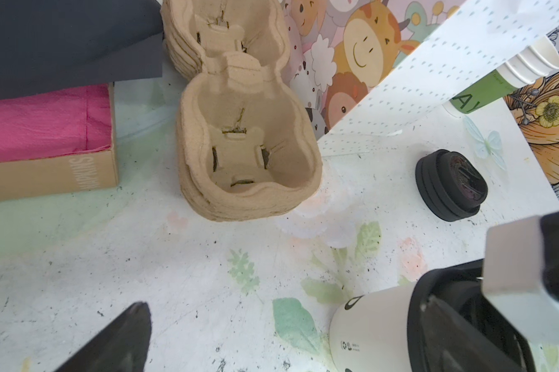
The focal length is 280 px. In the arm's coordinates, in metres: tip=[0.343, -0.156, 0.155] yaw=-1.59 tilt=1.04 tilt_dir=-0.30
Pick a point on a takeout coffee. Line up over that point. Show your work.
Takeout coffee: at (371, 345)
Spot straight below the gripper: (203, 326)
Error right in the picture ~ 0.102 m
Error up in the picture ~ -0.012 m
Picture right, in the arm's axes = (cos(yaw), sin(yaw)) = (cos(-1.59), sin(-1.59)) = (-0.019, -1.000)
Picture up, in the arm's axes = (-sin(yaw), cos(yaw)) = (1.000, -0.019)
Move = error right * picture right + error up * picture up = 0.102 * (-0.019, -1.000) + (-0.012) * (1.000, -0.019) = (-0.014, -0.102) m
Goal = tip + move = (0.343, -0.156) + (-0.014, -0.102) = (0.329, -0.258) m
Distance to move = sqrt((-0.014)**2 + (-0.102)**2) = 0.103 m
Lined up before the move (within 0.02 m)? 0.103 >= 0.02, so no
